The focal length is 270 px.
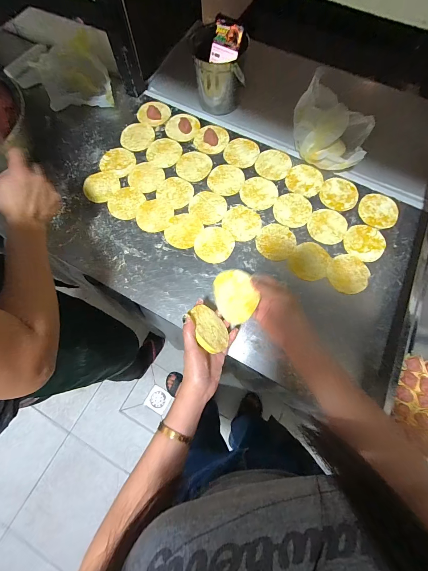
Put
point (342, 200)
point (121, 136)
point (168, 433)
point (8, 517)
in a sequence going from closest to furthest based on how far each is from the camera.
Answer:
point (168, 433) < point (342, 200) < point (121, 136) < point (8, 517)

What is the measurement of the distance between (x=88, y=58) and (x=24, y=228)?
541mm

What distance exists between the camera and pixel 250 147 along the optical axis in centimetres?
65.7

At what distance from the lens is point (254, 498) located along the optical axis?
0.218 metres

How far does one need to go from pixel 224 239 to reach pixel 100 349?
1.318 feet

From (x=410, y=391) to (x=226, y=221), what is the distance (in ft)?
1.513

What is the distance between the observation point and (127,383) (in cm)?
125.6

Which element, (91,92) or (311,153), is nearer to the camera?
(311,153)

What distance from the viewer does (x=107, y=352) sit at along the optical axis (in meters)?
0.683

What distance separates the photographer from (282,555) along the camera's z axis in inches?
6.90

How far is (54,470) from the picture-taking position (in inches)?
46.43

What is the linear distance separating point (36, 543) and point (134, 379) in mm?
723

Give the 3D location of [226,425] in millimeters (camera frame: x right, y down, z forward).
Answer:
(54, 600, 1158)

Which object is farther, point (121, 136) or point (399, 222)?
point (121, 136)

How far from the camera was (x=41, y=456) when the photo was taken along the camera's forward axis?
119.7cm

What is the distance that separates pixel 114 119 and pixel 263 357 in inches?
27.18

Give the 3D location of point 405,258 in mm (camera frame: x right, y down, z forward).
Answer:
(399, -57, 562)

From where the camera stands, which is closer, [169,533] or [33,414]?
[169,533]

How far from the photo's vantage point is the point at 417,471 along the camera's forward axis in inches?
11.58

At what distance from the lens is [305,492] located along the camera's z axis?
215 millimetres

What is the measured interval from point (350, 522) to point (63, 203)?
70.4 cm

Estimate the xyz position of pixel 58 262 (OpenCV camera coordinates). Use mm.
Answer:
(-333, -50, 577)

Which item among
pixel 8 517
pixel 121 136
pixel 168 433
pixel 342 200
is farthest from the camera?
pixel 8 517
